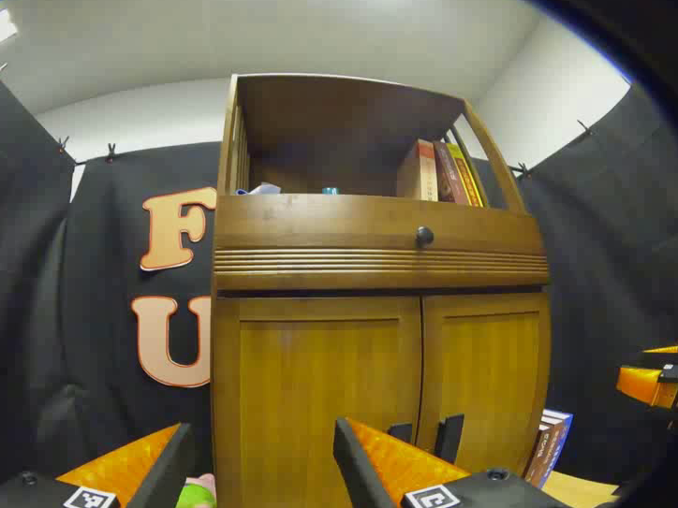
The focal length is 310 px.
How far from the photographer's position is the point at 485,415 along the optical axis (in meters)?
0.377

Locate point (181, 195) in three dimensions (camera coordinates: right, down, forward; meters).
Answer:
(-0.532, -0.251, 0.923)

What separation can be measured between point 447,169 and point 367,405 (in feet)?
1.972

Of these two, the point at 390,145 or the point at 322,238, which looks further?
the point at 390,145

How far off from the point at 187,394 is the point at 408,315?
762 mm

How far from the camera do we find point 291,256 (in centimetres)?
37.4

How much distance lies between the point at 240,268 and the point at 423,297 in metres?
0.252

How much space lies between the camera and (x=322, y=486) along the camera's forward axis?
297 millimetres

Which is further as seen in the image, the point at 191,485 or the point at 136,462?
the point at 191,485

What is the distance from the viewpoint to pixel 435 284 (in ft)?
1.334

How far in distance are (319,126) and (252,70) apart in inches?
71.91

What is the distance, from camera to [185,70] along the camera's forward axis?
1779mm

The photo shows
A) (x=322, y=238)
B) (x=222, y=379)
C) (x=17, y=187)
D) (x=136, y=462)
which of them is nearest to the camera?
(x=136, y=462)

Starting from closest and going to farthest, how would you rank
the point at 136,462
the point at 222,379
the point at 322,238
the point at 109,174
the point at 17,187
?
the point at 136,462, the point at 222,379, the point at 322,238, the point at 17,187, the point at 109,174

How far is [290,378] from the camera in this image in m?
0.339

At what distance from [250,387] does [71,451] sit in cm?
82.9

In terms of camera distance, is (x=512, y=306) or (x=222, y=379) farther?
(x=512, y=306)

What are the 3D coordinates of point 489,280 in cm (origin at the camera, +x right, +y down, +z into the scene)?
(24.0, 3.7, 43.1)

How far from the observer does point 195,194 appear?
93.4 cm

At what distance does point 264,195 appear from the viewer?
1.327 ft

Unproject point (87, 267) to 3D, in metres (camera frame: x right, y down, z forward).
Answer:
(-0.825, 0.023, 0.741)

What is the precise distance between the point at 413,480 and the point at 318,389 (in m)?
0.290

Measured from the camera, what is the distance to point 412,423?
354mm
